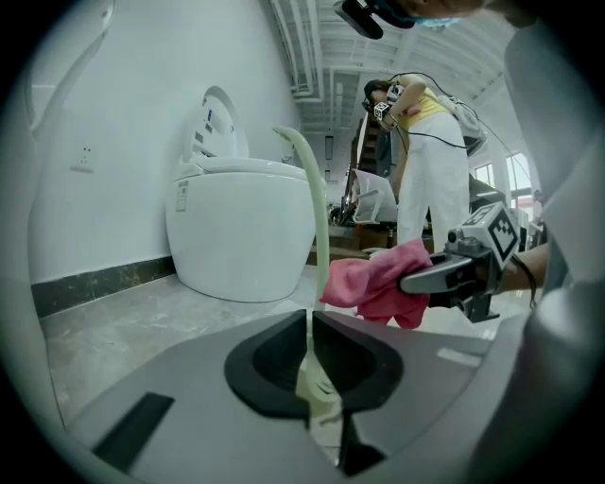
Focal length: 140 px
[request] Compare the depth of pixel column 412, row 264 and pixel column 291, row 280. Which is farther?
[reply] Pixel column 291, row 280.
[request] Depth of pixel column 255, row 112 from the viewer (metres)?
[reply] 1.028 metres.
[request] I'm wondering how far pixel column 230, row 305 is from pixel column 307, row 126. [metres]
[reply] 3.899 metres.
[request] I want to know how far pixel column 345, row 156 is from the camera. [metres]
[reply] 4.065 metres.
[request] Estimate the distance between the camera and pixel column 230, row 305. [metres]
[reply] 0.418 metres.
